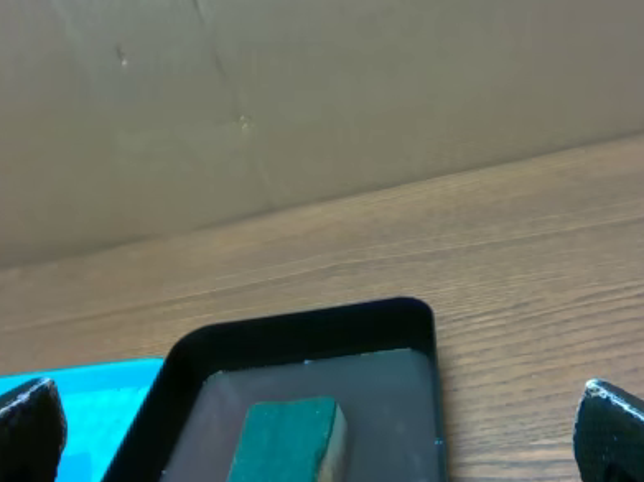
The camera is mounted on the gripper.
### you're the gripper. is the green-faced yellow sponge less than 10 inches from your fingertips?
Yes.

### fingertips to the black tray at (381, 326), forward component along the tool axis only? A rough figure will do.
9 inches more.

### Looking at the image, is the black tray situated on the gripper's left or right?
From what I can see, right.

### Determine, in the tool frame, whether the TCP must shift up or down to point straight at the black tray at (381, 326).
The gripper should go down.

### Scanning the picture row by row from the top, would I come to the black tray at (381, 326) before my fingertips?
Yes.

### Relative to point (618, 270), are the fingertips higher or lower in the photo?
In the photo, the fingertips appear lower than point (618, 270).

